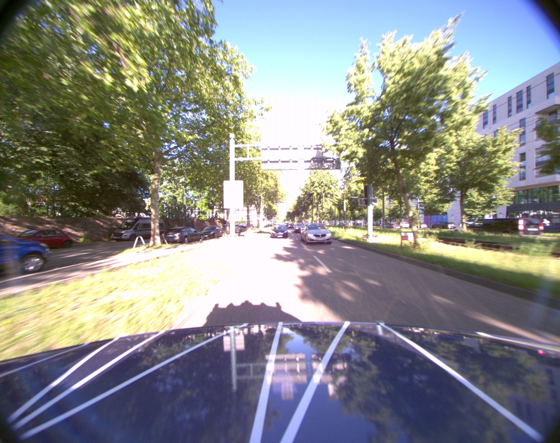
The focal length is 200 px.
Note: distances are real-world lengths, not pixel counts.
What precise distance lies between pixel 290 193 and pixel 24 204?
2140 inches

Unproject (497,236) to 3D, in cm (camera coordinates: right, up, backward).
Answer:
(1594, -92, -1450)

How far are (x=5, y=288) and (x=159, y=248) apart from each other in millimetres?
7222

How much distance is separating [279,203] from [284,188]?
21.0ft

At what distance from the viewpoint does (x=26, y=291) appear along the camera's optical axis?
471 cm

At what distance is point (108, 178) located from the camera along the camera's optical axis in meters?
19.1

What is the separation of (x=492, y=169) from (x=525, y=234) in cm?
571

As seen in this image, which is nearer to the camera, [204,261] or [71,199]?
[204,261]

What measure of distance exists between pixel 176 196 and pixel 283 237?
1663 inches

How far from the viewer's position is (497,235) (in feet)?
48.2

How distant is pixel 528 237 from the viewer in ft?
46.1

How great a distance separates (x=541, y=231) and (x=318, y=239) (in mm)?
16568

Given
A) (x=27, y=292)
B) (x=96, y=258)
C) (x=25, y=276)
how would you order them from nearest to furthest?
(x=27, y=292) → (x=25, y=276) → (x=96, y=258)

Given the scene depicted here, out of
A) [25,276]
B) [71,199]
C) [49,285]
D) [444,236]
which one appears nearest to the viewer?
[49,285]

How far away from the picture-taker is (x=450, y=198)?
20.5 metres

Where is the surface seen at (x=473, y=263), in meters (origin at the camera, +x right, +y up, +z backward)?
(6.45, -1.32, -6.59)

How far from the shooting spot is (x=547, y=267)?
5.91 metres

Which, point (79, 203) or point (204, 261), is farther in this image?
point (79, 203)

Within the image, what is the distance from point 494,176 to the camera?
51.5 ft

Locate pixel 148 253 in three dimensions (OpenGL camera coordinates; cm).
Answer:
(-719, -161, -1070)

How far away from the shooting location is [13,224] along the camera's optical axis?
14.3 meters

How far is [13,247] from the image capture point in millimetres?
6243

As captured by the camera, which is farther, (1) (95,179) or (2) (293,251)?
(1) (95,179)
